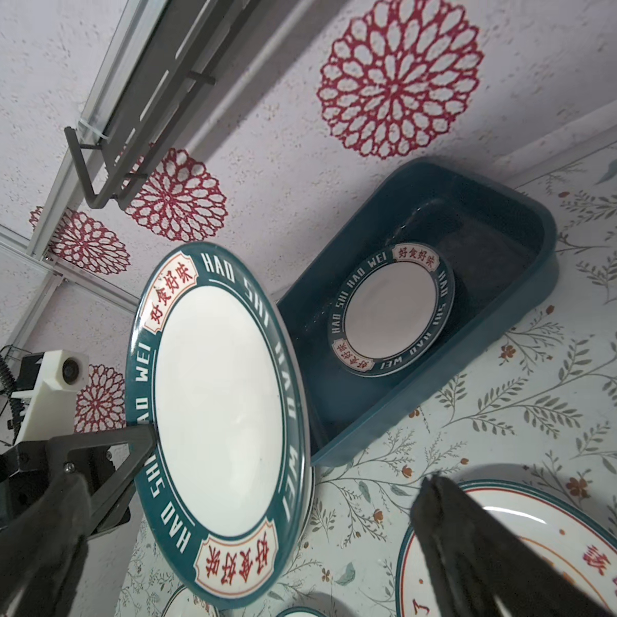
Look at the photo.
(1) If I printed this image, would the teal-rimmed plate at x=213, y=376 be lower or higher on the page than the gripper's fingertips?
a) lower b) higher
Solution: b
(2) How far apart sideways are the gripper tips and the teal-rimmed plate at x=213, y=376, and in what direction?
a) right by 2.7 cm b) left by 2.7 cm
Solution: b
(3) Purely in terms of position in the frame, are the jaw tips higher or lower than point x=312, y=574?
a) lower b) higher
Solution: b
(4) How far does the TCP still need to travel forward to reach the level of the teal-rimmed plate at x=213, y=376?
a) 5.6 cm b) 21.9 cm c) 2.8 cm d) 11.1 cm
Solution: d
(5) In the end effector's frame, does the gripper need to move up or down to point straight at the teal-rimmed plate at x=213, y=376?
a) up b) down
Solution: b
